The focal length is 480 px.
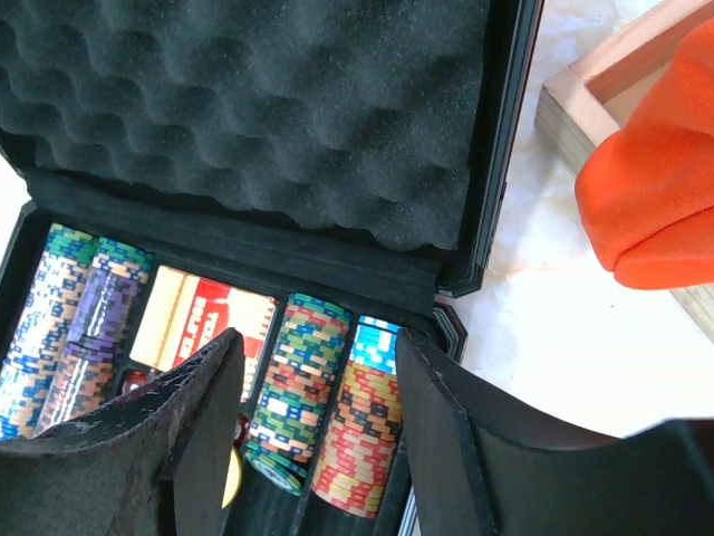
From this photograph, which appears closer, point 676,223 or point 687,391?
point 676,223

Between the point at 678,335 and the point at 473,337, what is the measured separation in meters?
0.11

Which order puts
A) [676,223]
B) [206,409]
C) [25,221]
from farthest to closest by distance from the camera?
[25,221] > [676,223] > [206,409]

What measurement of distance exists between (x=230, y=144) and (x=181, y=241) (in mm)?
88

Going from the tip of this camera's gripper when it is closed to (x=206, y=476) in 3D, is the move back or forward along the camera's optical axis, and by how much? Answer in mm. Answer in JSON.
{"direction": "back", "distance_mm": 48}

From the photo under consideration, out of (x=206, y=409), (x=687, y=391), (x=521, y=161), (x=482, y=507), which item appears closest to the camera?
(x=482, y=507)

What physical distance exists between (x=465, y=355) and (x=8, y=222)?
39.6 centimetres

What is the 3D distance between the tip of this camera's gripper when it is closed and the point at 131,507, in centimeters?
8.9

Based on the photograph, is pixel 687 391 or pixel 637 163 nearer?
pixel 637 163

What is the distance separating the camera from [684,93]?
0.443 ft

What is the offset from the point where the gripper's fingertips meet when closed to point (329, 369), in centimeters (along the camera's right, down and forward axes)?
(-0.5, 3.5, 12.2)

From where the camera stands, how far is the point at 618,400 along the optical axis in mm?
266

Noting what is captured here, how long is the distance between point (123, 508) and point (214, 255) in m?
0.26

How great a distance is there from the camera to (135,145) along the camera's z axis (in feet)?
0.89

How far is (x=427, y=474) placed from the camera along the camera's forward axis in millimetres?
104

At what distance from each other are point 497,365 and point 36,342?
302 millimetres

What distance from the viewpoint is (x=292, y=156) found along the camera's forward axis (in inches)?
9.31

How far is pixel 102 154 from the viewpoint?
11.66 inches

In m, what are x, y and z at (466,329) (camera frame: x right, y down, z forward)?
(0.065, 0.037, 0.292)

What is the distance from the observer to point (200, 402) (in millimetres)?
96

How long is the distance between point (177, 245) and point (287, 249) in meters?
0.08

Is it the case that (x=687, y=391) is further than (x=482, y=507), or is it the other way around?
(x=687, y=391)

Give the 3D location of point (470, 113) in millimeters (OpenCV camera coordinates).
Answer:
(42, -58, 182)

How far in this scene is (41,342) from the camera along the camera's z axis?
1.037 feet

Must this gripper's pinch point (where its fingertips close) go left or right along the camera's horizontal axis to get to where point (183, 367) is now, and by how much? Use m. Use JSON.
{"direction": "left", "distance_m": 0.028}

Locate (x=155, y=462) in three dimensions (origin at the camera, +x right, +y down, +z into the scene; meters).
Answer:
(-0.030, 0.029, 0.071)

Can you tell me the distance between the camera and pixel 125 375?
31.1 cm
